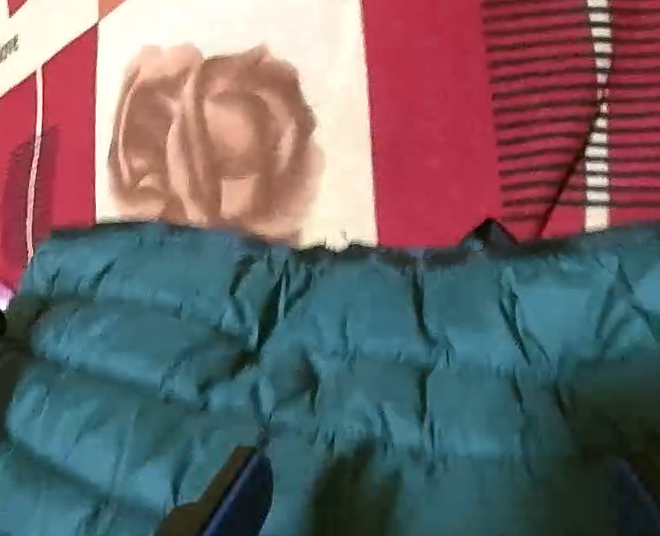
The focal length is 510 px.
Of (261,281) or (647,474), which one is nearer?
(647,474)

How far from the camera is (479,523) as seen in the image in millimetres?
126

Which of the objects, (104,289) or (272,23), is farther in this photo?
(272,23)

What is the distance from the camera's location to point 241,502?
98mm

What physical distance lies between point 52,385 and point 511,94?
10.34 inches

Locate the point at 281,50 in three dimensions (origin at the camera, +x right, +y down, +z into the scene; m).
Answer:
(-0.035, -0.137, 0.301)

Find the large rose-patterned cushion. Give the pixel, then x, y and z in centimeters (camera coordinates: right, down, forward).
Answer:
[542, 2], at (10.4, -14.4, 22.6)

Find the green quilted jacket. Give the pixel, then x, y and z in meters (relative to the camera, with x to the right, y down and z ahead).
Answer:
(410, 383), at (0.028, 0.041, 0.174)

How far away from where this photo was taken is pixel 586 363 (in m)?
0.159

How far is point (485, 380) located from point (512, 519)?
0.054m

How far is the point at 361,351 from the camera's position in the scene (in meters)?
0.191

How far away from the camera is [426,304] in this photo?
0.647ft

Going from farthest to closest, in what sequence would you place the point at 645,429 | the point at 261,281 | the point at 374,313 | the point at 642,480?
the point at 261,281, the point at 374,313, the point at 645,429, the point at 642,480

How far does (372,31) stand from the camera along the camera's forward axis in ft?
0.892

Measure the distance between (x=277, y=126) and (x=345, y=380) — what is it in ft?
0.620

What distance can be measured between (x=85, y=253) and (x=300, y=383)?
6.23 inches

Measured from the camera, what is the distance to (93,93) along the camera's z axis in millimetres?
404

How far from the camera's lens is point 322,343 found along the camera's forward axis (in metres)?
0.197

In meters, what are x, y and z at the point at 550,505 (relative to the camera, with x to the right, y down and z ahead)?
(0.061, 0.068, 0.123)
